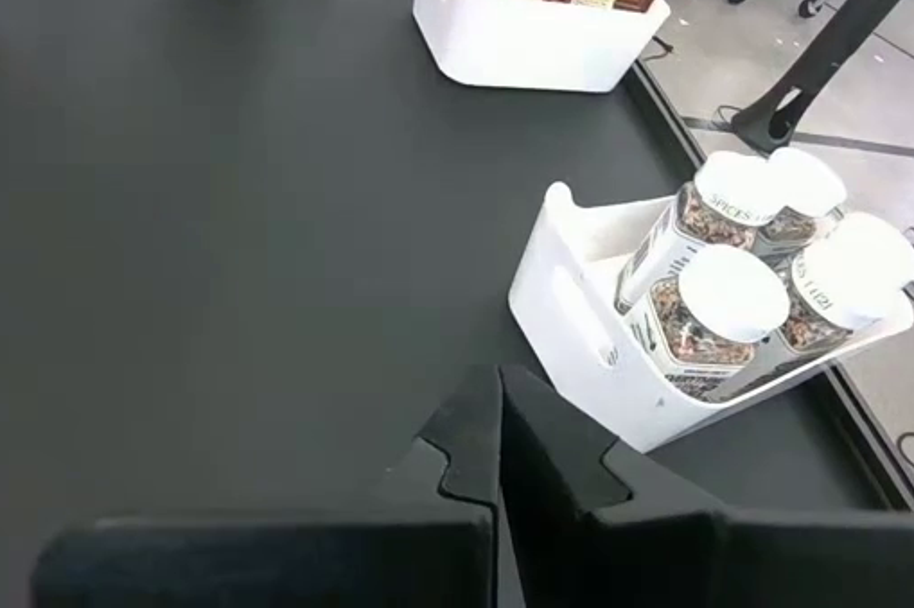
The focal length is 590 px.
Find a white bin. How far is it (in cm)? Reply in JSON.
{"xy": [505, 42], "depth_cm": 46.0}
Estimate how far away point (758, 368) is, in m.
0.298
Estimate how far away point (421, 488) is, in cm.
6.2
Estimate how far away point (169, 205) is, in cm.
33.2
